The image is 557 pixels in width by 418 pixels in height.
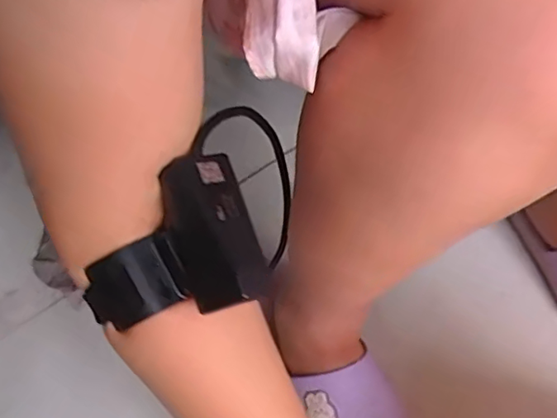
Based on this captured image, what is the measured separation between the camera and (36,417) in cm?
47.4

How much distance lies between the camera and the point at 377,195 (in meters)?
0.24

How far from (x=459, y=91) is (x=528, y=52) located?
2.3 cm

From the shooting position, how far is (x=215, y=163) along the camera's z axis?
255mm

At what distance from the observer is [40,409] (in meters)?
0.48

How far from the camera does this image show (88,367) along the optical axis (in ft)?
1.68

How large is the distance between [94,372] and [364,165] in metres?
0.39

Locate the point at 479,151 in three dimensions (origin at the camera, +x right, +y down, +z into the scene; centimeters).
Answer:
(7.0, -1.8, 20.8)

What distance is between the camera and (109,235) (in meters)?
0.25

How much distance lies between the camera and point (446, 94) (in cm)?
20.4

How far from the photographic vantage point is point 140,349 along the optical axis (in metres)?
0.26

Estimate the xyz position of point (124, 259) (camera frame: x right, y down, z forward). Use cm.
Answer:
(-7.4, 2.5, 25.6)

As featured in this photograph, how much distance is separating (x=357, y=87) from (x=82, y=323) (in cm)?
42.7

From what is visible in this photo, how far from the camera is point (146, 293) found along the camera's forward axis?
254mm

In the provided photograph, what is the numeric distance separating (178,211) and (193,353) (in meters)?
0.07

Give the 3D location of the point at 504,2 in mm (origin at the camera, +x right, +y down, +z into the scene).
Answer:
(68, -61, 188)
